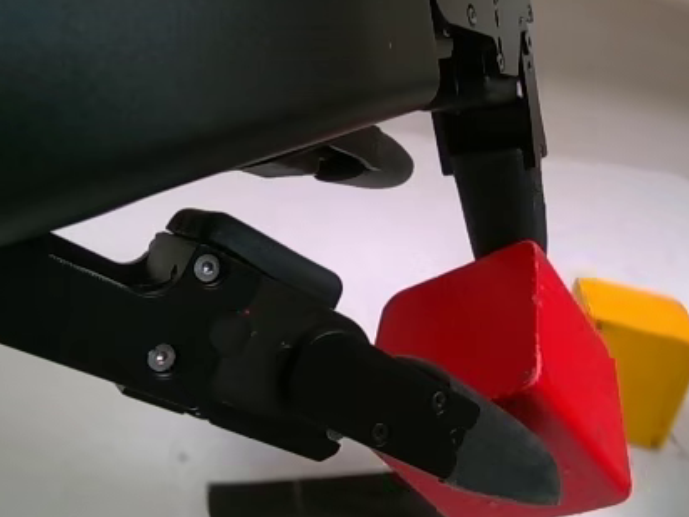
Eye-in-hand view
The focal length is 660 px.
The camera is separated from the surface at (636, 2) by 0.619 metres.
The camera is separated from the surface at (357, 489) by 0.179 metres.
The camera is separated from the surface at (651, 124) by 0.694 metres.
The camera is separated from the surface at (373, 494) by 0.178 metres.
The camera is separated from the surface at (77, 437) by 0.172 metres.
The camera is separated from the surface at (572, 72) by 0.630 metres.
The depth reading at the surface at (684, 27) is 0.648 metres.
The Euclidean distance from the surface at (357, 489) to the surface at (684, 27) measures 0.656 metres.
